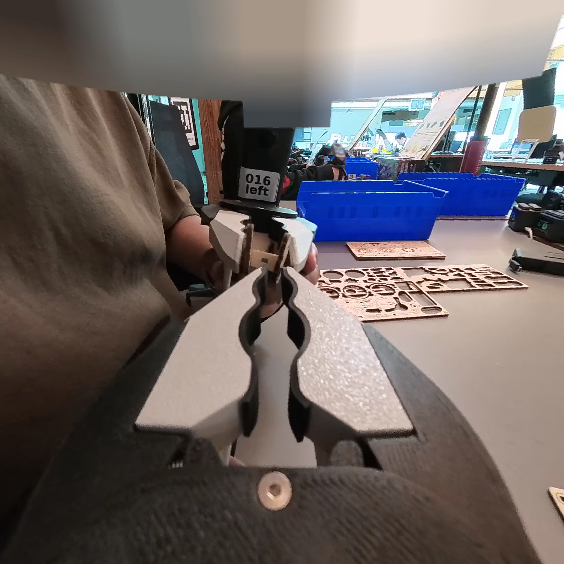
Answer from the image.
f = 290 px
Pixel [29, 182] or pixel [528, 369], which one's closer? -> Pixel [29, 182]
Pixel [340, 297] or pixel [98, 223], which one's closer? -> Pixel [98, 223]
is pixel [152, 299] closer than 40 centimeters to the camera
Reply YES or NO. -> YES
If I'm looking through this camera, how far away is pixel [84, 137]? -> Roughly 18.0 centimeters
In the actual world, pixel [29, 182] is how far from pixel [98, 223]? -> Roughly 4.7 centimeters
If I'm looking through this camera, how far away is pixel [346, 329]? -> Roughly 9.2 centimeters
